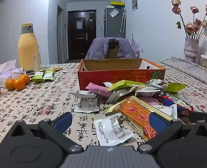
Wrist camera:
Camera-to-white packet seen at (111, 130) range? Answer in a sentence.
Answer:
The distance from the camera to the white packet seen at (111, 130) is 21.2 cm.
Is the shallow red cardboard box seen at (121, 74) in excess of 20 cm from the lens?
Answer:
yes
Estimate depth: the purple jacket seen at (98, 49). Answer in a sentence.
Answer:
Relative to the camera, the purple jacket seen at (98, 49) sits at a depth of 137.6 cm.
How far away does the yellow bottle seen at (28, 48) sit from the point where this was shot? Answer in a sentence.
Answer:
The z-distance from the camera to the yellow bottle seen at (28, 48) is 58.3 cm.
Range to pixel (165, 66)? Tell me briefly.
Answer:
The camera depth at pixel (165, 66) is 76.2 cm.
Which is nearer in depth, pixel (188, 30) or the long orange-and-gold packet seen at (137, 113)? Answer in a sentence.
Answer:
Of pixel (188, 30) and the long orange-and-gold packet seen at (137, 113), the one in front from the camera's view is the long orange-and-gold packet seen at (137, 113).
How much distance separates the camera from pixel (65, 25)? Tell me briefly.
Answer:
The distance between the lens and pixel (65, 25) is 417.4 cm.
